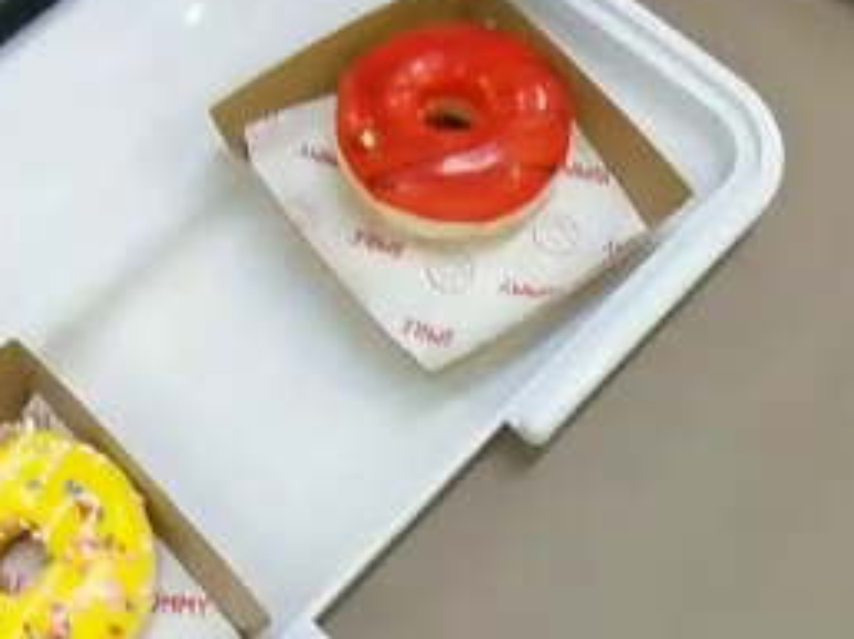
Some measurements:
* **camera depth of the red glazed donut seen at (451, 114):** 45.6 centimeters
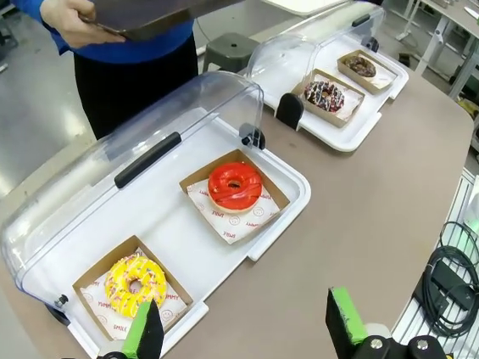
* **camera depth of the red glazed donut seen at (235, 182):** 53.1 centimeters
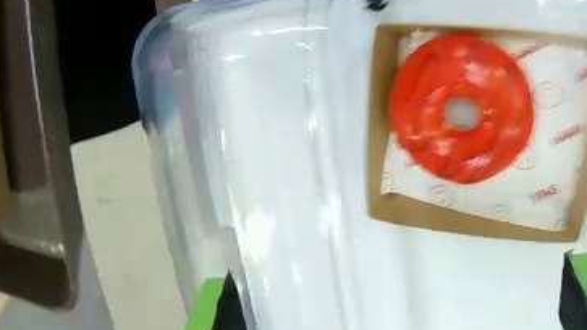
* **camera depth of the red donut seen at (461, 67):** 34.7 centimeters
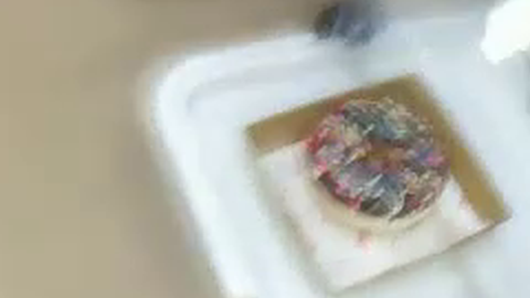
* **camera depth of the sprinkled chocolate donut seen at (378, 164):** 51.6 centimeters
